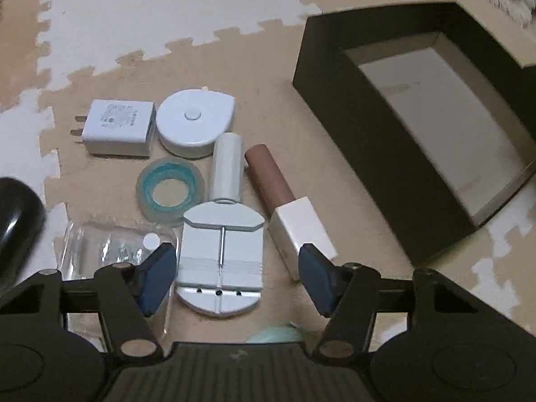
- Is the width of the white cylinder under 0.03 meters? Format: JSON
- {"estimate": true}
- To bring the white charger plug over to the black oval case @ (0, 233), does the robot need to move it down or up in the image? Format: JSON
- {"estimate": "down"}
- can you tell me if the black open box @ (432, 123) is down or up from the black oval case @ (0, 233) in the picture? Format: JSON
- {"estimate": "up"}
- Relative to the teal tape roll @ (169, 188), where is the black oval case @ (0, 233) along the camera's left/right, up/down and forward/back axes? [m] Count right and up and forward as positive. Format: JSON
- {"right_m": -0.101, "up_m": -0.027, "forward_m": -0.049}
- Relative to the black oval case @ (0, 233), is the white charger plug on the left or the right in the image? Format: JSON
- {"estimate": "right"}
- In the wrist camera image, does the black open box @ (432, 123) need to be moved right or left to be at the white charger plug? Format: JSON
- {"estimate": "left"}
